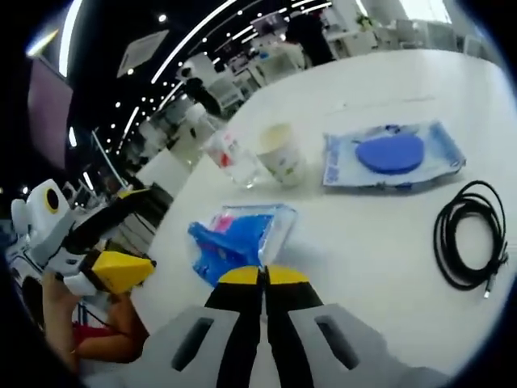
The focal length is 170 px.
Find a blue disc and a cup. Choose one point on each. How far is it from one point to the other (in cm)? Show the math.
Blue disc: at (397, 153), depth ≈ 17.1 cm
Cup: at (279, 153), depth ≈ 21.1 cm
Difference across the image ≈ 15.8 cm
Depth difference = 21.1 - 17.1 = 4.0 cm
Distance = √(difference across the image² + depth difference²) = √(15.8² + 4.0²) = 16.3 cm
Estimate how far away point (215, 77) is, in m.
2.27
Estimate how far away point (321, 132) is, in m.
0.31
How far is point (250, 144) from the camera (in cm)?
44.1
